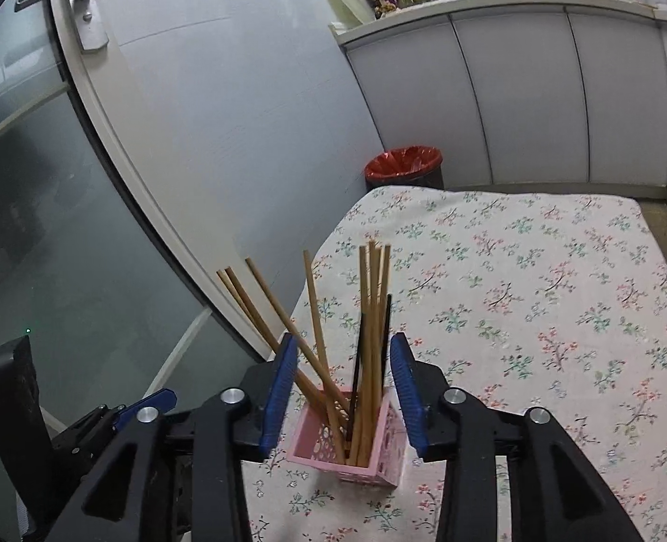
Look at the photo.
How far are the surface at (293, 427) and the surface at (106, 182) from each other? Tell me briefly. Answer: roughly 38 centimeters
whether the surface at (285, 463) is farther from the viewer than the surface at (266, 415) Answer: Yes
the depth at the surface at (404, 325)? Tell me briefly. Answer: About 38 centimeters from the camera.
Say how much deeper the surface at (532, 145) sits than the surface at (106, 182). Tell me briefly. Answer: Approximately 51 centimeters.
